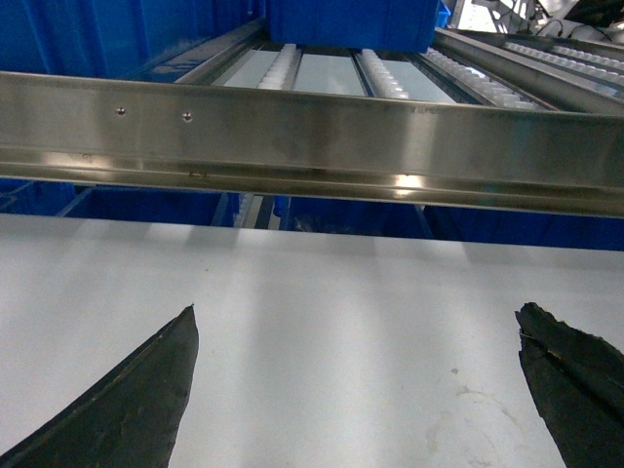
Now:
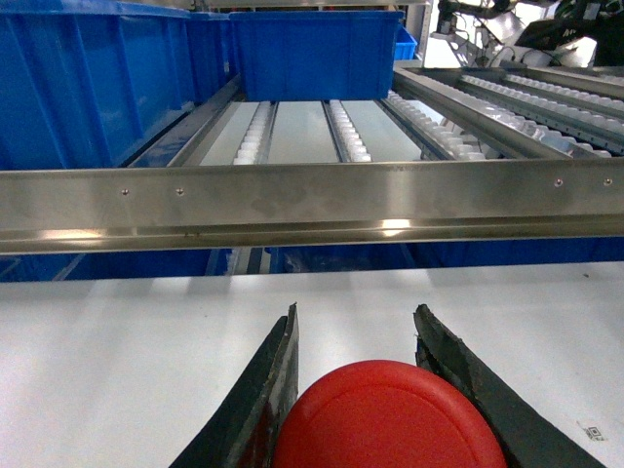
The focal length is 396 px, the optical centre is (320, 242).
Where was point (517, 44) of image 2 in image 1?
[566, 18]
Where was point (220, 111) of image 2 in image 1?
[241, 44]
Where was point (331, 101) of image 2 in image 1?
[364, 50]
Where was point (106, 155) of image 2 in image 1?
[102, 65]
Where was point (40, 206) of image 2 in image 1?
[18, 119]
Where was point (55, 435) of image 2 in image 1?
[20, 389]
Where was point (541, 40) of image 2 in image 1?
[594, 15]
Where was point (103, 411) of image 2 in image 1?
[79, 367]
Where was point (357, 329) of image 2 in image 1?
[380, 301]
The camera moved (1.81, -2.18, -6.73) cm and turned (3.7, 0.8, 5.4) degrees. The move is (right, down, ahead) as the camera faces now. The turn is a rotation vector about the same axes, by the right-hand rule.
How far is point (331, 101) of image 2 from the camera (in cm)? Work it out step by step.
Same point in image 1: (364, 50)
Lens distortion: small
With the camera's turn undone = (364, 50) rotated by (-3.7, -0.8, -5.4) degrees = (341, 78)
Shift in y = 78 - 101 = -23 px
Pixels from centre = 78 - 242 = -164 px
Depth = (focal length * move down - pixels from centre * move ahead) / shift = (396 * (-2.18) - (-164) * (-6.73)) / (-23) = (-863.28 - 1103.72) / (-23) = -1967 / (-23) = 85.5 cm
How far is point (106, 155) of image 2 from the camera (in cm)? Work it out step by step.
Same point in image 1: (102, 65)
Lens distortion: small
With the camera's turn undone = (102, 65) rotated by (-3.7, -0.8, -5.4) degrees = (86, 114)
Shift in y = 114 - 155 = -41 px
Pixels from centre = 114 - 242 = -128 px
Depth = (focal length * move down - pixels from centre * move ahead) / shift = (396 * (-2.18) - (-128) * (-6.73)) / (-41) = (-863.28 - 861.44) / (-41) = -1724.72 / (-41) = 42.1 cm
